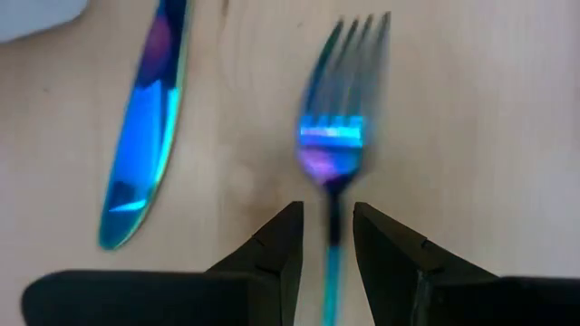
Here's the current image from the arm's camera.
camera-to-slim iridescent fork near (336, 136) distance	0.118 meters
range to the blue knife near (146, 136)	0.118 meters
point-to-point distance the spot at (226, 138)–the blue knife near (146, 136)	0.032 meters
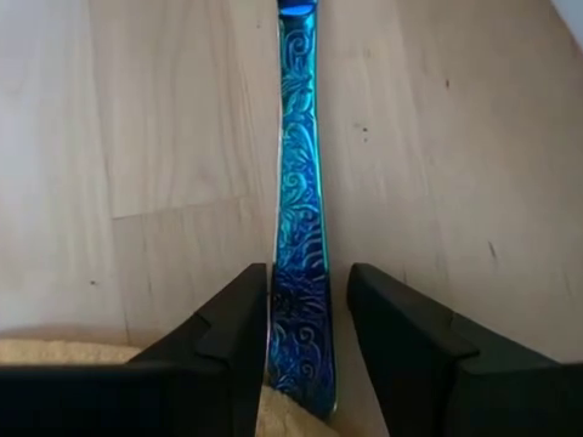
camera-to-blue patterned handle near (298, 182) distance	0.100 meters
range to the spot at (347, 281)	0.101 meters
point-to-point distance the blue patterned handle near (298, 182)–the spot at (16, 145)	0.083 meters
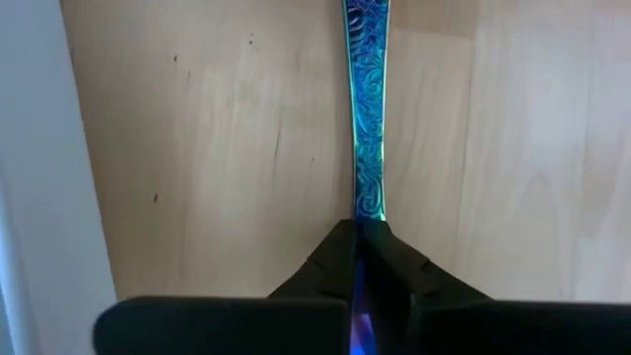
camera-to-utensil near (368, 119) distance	0.096 meters
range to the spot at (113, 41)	0.093 meters
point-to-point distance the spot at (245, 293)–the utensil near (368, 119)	0.064 meters
